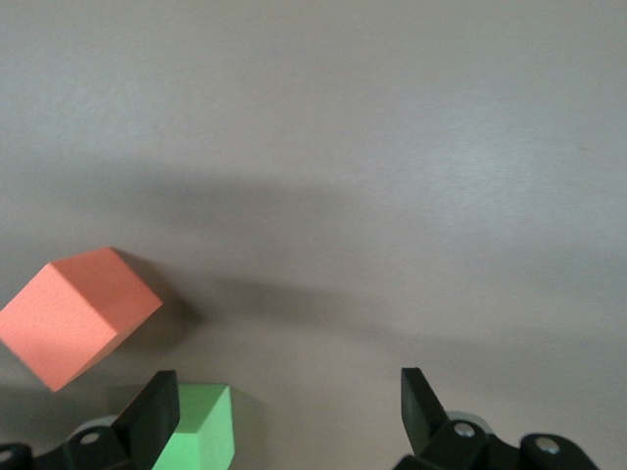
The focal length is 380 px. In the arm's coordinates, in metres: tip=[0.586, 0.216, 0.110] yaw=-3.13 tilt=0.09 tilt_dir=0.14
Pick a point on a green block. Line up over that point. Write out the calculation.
Green block: at (201, 445)
Where the gripper would land: (312, 298)
Gap right in the picture ≈ -0.066 m
Gap up in the picture ≈ -0.079 m
Picture right, in the arm's axes = (cos(yaw), sin(yaw)) = (cos(-3.13), sin(-3.13)) = (-1.000, -0.012)
Picture up, in the arm's axes = (-sin(yaw), cos(yaw)) = (0.012, -1.000)
Move = gap right × picture right + gap up × picture up = -0.066 × (-1.000, -0.012) + (-0.079) × (0.012, -1.000) = (0.065, 0.080) m
Goal = tip + move = (0.586, 0.216) + (0.065, 0.080) = (0.651, 0.296) m
Length of the move = √(0.065² + 0.080²) = 0.103 m
Lined up before moving (within 0.02 m)? 0.103 ≥ 0.02, so no
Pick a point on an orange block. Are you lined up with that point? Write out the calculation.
Orange block: at (83, 304)
Where the gripper would land: (312, 298)
Gap right in the picture ≈ -0.130 m
Gap up in the picture ≈ 0.014 m
Picture right, in the arm's axes = (cos(yaw), sin(yaw)) = (cos(-3.13), sin(-3.13)) = (-1.000, -0.012)
Picture up, in the arm's axes = (-sin(yaw), cos(yaw)) = (0.012, -1.000)
Move = gap right × picture right + gap up × picture up = -0.130 × (-1.000, -0.012) + 0.014 × (0.012, -1.000) = (0.130, -0.012) m
Goal = tip + move = (0.586, 0.216) + (0.130, -0.012) = (0.716, 0.204) m
Length of the move = √(0.130² + (-0.012)²) = 0.131 m
Lined up (within 0.02 m)? 0.131 ≥ 0.02, so no
